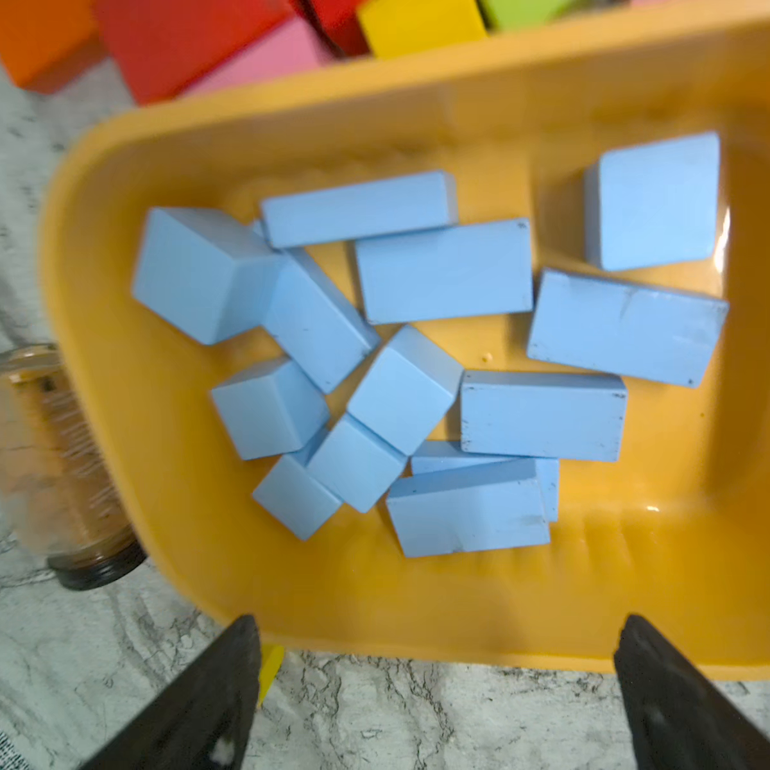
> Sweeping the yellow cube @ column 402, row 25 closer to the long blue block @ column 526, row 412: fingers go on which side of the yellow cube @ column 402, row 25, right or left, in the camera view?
left
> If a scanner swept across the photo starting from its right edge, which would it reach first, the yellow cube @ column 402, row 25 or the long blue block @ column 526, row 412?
the long blue block
